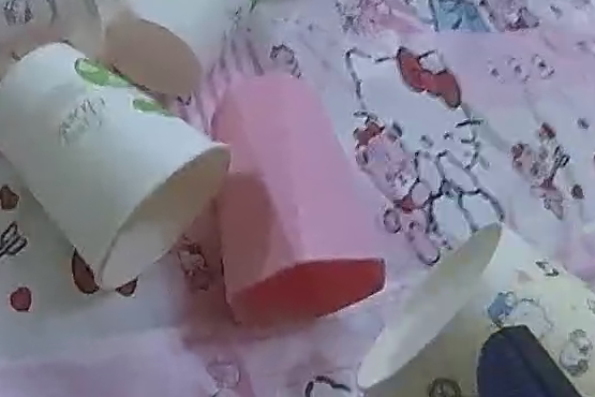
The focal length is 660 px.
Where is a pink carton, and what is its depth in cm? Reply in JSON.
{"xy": [299, 238], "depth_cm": 23.7}
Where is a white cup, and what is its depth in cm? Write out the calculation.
Location: (108, 161)
Endpoints: (46, 211), (145, 94)
Apparent size = √((145 − 46)² + (211 − 94)²) = 153 px
Actual size ≈ 5.7 cm
Depth = focal length × actual size ÷ apparent size = 660 × 5.7 ÷ 153 = 24.6 cm
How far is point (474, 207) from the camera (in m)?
0.341
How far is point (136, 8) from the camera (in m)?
0.288
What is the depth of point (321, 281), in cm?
24.8
